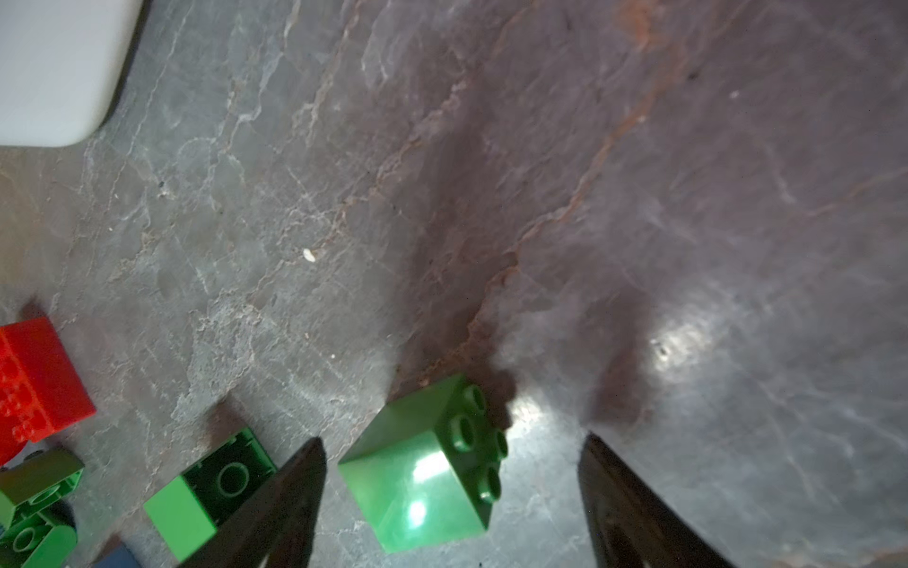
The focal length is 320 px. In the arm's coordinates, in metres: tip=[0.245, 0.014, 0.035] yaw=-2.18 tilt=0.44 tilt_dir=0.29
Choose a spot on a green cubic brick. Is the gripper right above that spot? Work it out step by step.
Green cubic brick: pixel (422, 467)
Going straight down, the gripper lands at: (445, 458)
Gap right in the picture ≈ -0.004 m
Gap up in the picture ≈ 0.001 m
Picture right, in the arm's axes = (cos(yaw), sin(yaw)) = (cos(-2.18), sin(-2.18)) = (-0.572, -0.820)
Picture up, in the arm's axes = (-sin(yaw), cos(yaw)) = (0.820, -0.572)
Move = gap right × picture right + gap up × picture up = -0.004 × (-0.572, -0.820) + 0.001 × (0.820, -0.572) = (0.003, 0.003) m
Goal = tip + move = (0.245, 0.014) + (0.003, 0.003) = (0.248, 0.017) m
Distance to move = √(0.003² + 0.003²) = 0.004 m
Lined up (within 0.02 m)? 0.004 < 0.02, so yes
